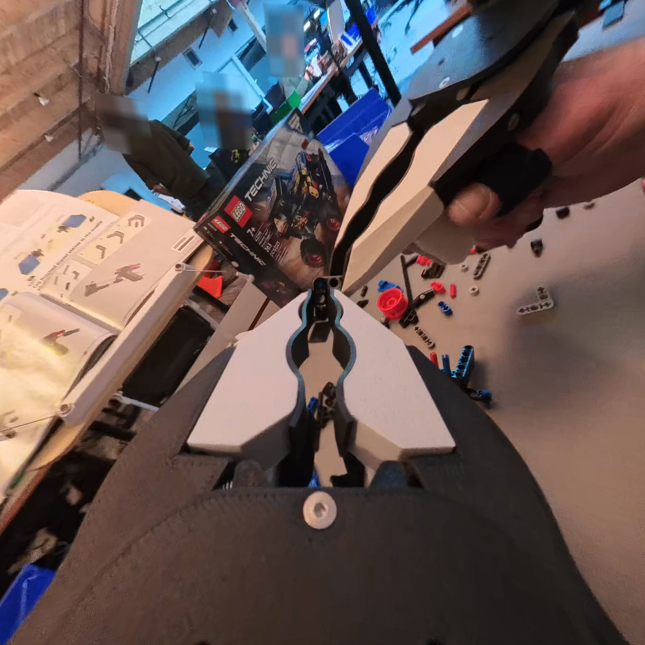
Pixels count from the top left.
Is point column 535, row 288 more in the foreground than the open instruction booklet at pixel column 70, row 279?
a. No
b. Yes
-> b
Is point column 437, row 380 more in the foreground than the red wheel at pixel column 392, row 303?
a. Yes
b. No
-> a
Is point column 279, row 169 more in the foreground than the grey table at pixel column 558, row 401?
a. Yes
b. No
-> b
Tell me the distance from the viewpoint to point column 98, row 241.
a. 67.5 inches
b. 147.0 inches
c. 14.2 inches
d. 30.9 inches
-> c
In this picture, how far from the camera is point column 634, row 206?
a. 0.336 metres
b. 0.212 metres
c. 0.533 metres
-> b
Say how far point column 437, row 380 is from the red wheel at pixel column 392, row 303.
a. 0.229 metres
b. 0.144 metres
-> a
